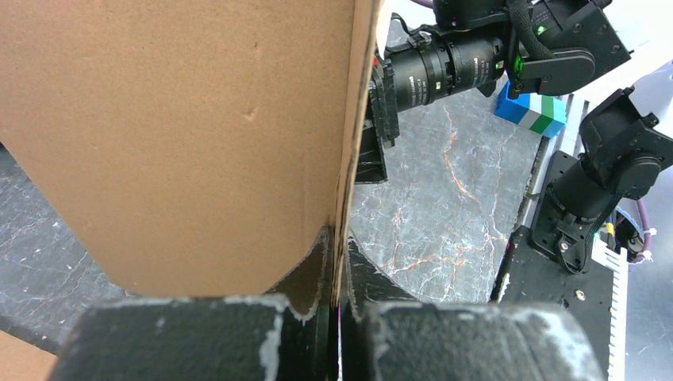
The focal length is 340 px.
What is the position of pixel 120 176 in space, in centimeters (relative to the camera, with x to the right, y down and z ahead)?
(-9.5, -0.6, 14.6)

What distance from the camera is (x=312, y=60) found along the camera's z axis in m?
0.09

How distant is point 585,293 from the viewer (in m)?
0.37

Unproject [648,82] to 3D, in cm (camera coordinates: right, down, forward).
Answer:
(29.4, -10.4, 32.6)

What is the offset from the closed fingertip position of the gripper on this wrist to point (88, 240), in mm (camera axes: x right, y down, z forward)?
(-146, 10, 49)

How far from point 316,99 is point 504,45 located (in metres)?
0.25

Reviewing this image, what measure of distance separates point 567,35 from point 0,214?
49.0 centimetres

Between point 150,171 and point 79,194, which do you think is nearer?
point 150,171

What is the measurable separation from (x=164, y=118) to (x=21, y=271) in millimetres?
268

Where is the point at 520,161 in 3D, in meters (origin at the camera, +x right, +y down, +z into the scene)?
(0.253, -0.043, 0.485)

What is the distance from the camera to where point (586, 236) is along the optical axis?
41.1 cm

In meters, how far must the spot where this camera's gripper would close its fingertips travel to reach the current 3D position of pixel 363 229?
0.22

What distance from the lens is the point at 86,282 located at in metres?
0.28

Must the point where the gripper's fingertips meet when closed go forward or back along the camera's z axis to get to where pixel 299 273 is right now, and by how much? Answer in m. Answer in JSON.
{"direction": "back", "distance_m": 0.055}

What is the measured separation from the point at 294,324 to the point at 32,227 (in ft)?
1.22

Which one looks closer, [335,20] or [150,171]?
[335,20]

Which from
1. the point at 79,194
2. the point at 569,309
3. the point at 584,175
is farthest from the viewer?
the point at 584,175

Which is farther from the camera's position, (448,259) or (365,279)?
(448,259)

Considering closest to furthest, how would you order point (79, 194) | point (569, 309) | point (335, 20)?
point (335, 20) < point (79, 194) < point (569, 309)

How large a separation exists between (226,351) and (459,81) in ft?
1.00

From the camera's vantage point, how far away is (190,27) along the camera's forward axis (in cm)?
9.3

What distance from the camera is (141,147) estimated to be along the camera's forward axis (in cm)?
13.0

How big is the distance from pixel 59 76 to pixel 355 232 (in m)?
0.28

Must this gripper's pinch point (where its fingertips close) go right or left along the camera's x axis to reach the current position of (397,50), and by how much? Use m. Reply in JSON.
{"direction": "right", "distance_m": 0.048}

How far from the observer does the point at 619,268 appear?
398mm

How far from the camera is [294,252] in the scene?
0.518ft

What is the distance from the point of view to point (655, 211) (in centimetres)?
47.6
